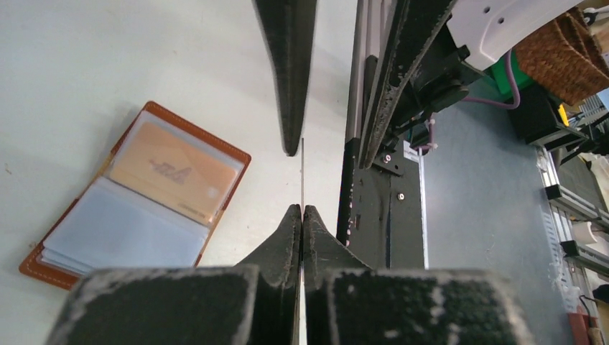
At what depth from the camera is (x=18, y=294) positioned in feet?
0.66

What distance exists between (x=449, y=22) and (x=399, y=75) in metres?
0.28

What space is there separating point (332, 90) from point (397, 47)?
0.34m

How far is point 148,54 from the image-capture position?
308mm

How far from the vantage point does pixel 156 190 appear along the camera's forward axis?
0.25 metres

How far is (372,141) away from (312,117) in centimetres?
27.2

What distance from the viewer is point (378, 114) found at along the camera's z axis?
0.12 m

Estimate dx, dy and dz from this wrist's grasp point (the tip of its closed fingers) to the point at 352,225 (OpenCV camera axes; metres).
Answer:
(0.056, 0.042, 0.208)

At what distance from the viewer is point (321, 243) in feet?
0.31

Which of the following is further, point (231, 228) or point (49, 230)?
point (231, 228)

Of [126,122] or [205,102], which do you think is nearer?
[126,122]

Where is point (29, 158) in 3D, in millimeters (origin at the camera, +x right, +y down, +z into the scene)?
(-207, -11, 229)

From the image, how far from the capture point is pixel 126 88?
0.28 m

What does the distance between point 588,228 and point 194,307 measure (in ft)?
2.87

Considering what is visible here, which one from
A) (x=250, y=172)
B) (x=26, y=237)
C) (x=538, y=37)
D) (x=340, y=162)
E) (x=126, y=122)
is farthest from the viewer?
(x=538, y=37)

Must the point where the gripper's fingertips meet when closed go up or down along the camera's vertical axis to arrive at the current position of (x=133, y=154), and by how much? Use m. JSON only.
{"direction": "up", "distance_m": 0.033}

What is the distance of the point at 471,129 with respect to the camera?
0.58m

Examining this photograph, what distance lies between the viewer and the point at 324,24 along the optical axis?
0.48m

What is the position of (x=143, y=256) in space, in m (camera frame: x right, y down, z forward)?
(-0.124, 0.063, 0.233)

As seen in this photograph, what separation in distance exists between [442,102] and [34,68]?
39.8 centimetres

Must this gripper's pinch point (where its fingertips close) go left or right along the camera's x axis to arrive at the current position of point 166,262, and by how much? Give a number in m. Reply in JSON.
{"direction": "left", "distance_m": 0.108}

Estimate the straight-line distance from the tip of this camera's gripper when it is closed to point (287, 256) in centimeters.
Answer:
6.6

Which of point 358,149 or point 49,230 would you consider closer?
point 49,230

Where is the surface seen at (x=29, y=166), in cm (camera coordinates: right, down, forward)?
(-20.5, -0.5, 22.7)

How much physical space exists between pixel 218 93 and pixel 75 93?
0.13m

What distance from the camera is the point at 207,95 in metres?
0.33

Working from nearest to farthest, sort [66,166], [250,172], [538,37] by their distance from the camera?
1. [66,166]
2. [250,172]
3. [538,37]
